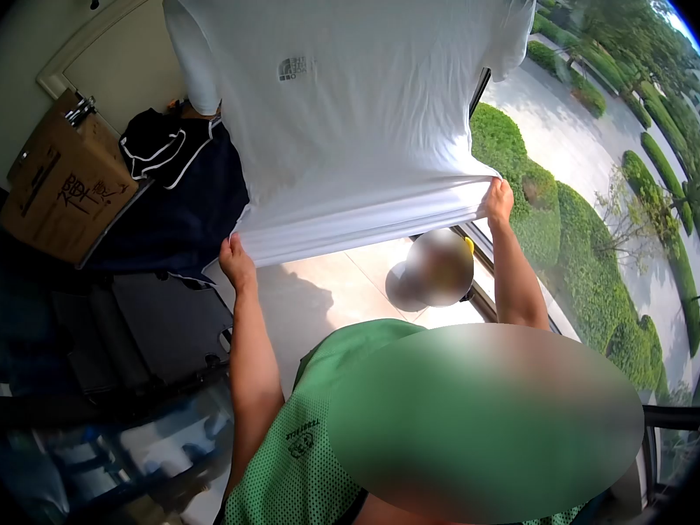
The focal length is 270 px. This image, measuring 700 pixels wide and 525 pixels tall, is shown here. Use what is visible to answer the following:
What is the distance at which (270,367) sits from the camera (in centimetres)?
36.8

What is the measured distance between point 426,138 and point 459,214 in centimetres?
17.4

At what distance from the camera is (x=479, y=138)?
3.473 meters

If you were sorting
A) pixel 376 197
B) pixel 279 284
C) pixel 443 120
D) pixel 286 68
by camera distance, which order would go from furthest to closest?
pixel 279 284
pixel 376 197
pixel 443 120
pixel 286 68

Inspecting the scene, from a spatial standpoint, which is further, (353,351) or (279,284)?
(279,284)

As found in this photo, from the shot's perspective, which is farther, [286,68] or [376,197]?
[376,197]

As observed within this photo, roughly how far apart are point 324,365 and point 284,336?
1.019m

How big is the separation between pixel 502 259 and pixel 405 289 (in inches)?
36.41

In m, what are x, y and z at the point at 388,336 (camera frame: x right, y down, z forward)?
(0.059, 0.116, 0.407)

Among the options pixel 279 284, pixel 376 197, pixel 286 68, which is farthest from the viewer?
pixel 279 284

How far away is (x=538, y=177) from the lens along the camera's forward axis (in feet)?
13.492

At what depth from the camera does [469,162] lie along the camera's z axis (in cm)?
45.6

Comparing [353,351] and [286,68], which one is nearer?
[286,68]

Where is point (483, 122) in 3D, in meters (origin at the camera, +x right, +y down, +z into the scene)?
(2.129, -2.175, 3.470)

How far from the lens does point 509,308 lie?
1.120 feet

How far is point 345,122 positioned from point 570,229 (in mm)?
6035

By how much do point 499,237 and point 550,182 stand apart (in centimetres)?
510.6

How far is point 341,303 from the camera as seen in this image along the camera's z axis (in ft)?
4.336

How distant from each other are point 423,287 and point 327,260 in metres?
0.496

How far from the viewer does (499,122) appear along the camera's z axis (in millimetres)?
3444

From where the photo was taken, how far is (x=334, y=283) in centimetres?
134.5

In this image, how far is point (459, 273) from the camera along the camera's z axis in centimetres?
119.1

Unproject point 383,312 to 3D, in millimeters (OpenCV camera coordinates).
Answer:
(169, 248, 1323)
